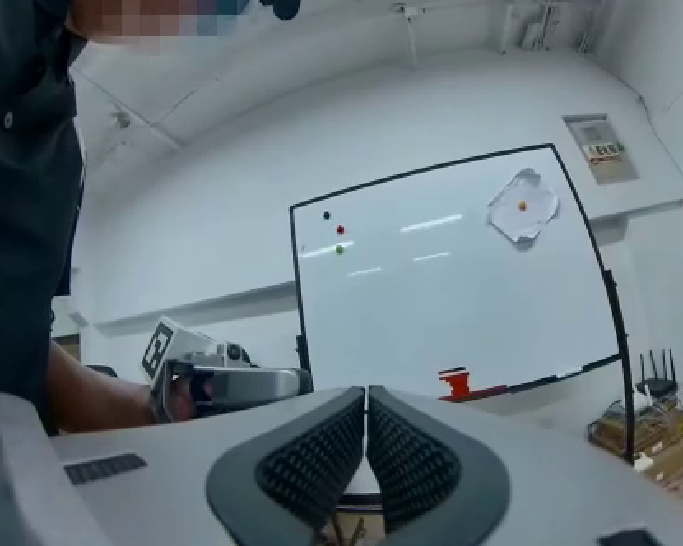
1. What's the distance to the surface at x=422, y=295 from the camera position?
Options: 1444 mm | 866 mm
866 mm
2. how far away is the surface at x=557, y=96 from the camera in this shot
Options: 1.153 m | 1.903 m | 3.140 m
1.153 m
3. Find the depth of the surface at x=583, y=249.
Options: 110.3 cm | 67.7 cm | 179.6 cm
67.7 cm
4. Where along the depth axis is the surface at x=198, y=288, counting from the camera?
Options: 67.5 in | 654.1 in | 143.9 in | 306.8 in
67.5 in
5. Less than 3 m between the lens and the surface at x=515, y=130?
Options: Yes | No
Yes
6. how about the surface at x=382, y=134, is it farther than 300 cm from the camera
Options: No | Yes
No
